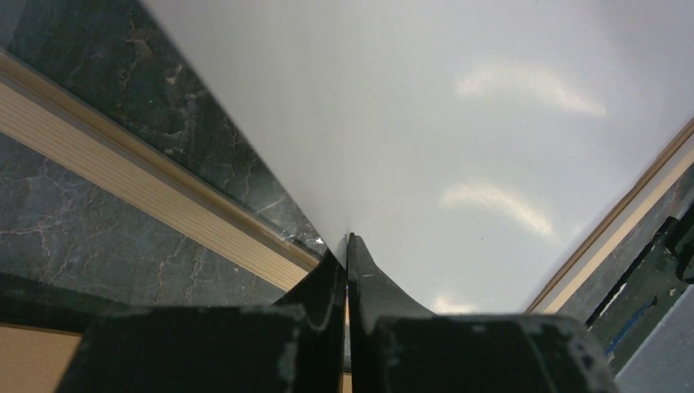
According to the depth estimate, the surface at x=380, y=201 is twenty-two centimetres from the camera.
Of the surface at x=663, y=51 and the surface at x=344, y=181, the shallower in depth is the surface at x=344, y=181.
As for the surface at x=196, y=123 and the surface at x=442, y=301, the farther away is the surface at x=442, y=301.
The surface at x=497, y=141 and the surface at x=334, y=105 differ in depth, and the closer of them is the surface at x=334, y=105.
